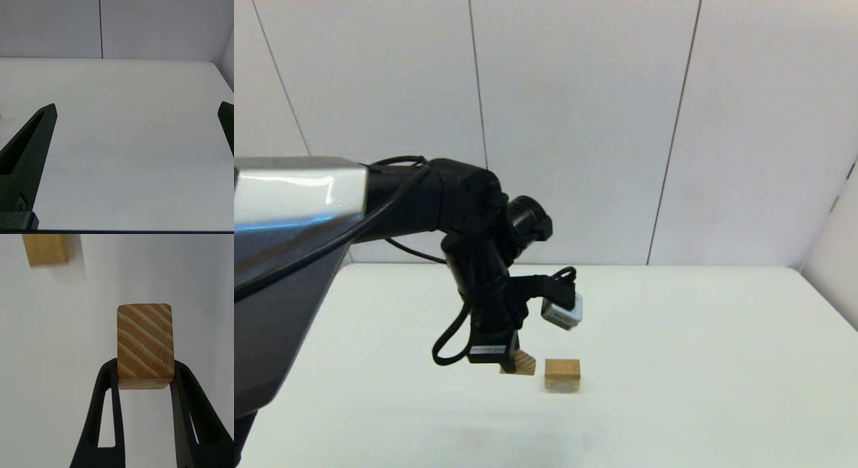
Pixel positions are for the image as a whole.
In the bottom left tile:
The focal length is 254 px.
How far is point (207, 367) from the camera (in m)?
0.287
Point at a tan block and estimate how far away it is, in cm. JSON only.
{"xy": [45, 247], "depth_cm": 18.7}
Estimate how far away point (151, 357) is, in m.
0.109
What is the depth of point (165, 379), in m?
0.111
